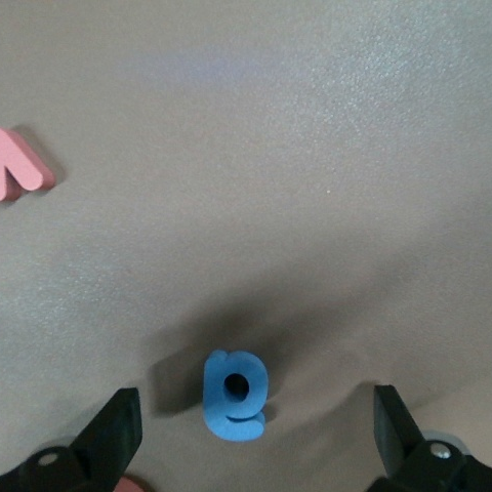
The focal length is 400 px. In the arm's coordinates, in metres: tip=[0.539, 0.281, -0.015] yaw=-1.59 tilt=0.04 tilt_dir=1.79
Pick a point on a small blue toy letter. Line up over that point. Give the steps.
Small blue toy letter: at (235, 395)
Where the gripper would land: (258, 392)
Error right in the image ≈ -0.008 m
Error up in the image ≈ 0.005 m
Image right, in the arm's axes = (cos(yaw), sin(yaw)) = (cos(-1.59), sin(-1.59)) = (-0.019, -1.000)
Image up, in the arm's axes = (-sin(yaw), cos(yaw)) = (1.000, -0.019)
Move = error right × image right + error up × image up = -0.008 × (-0.019, -1.000) + 0.005 × (1.000, -0.019) = (0.005, 0.008) m
New position = tip + move = (0.539, 0.281) + (0.005, 0.008) = (0.544, 0.289) m
Distance to move = √(0.005² + 0.008²) = 0.009 m
Lined up already (within 0.02 m)? 0.009 < 0.02, so yes
